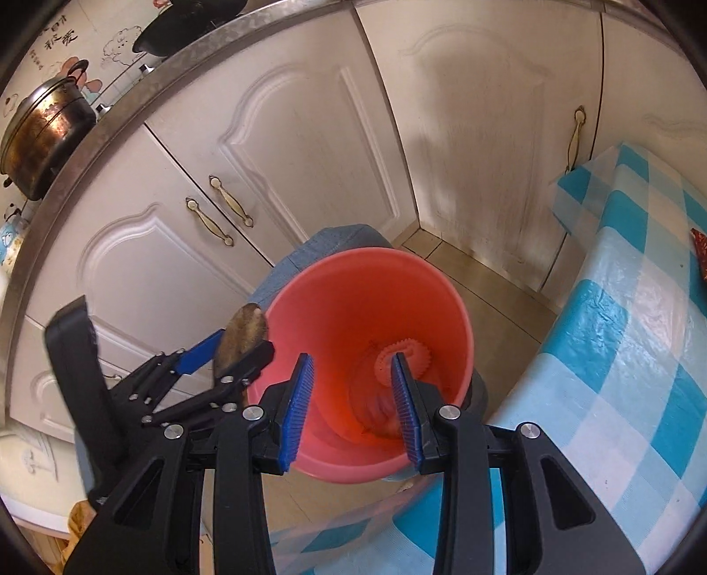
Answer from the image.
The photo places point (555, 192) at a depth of 33 cm.
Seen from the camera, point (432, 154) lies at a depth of 53 cm.
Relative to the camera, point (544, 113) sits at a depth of 25 cm.
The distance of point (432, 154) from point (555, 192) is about 29 cm.
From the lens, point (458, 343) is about 23 cm away.
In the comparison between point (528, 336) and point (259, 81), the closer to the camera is point (259, 81).
